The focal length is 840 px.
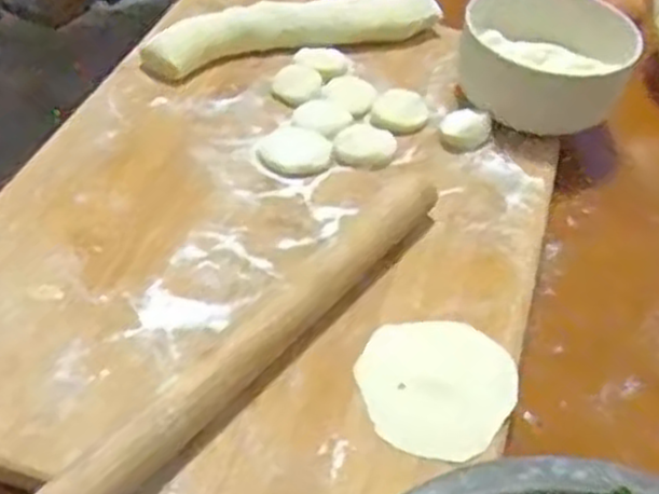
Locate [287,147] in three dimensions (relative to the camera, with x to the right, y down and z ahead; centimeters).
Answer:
(-2.5, -6.0, 49.8)

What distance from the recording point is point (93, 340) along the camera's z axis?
39.7 centimetres

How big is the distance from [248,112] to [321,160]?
0.067 meters

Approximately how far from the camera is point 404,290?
430 mm

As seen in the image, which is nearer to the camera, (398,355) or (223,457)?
(223,457)

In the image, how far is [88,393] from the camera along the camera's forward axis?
377mm

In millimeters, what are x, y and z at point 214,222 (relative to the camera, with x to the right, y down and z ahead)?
(-63, -13, 454)

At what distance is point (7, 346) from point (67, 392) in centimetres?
4.2

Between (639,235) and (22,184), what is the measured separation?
0.360 meters

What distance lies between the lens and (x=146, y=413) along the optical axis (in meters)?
0.346

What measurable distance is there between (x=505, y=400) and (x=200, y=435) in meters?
0.140

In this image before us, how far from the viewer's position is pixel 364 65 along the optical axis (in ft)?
1.832

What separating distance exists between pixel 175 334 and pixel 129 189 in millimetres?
110

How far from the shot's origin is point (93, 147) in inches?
19.42

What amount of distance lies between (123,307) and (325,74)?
22.0cm

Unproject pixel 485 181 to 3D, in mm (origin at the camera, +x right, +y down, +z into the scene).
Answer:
(91, -38, 487)

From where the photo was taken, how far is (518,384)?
0.396 m

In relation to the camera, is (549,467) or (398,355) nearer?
(549,467)

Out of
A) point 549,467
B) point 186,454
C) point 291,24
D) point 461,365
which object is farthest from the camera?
point 291,24

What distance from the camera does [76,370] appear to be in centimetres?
38.6

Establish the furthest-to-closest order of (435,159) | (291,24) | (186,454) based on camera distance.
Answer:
(291,24)
(435,159)
(186,454)

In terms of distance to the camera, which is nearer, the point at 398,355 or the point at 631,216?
the point at 398,355

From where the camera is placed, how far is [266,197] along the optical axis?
471mm
